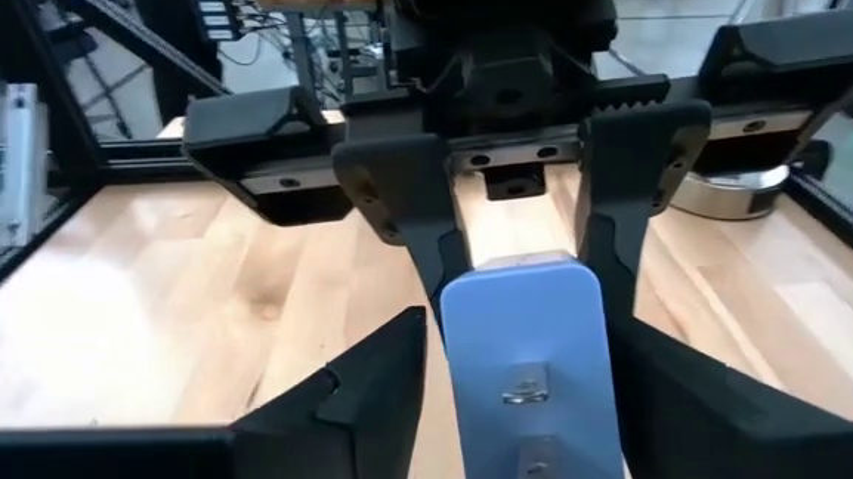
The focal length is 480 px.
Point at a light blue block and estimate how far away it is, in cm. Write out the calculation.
Location: (524, 312)
Edge pixels: (455, 400), (610, 380)
Size in pixels = √((610 − 455)² + (400 − 380)²) = 156 px
True size ≈ 2.8 cm
Depth = focal length × true size ÷ size in pixels = 480 × 2.8 ÷ 156 = 8.6 cm
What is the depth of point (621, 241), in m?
0.121
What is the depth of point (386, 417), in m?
0.073
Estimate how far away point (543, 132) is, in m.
0.143
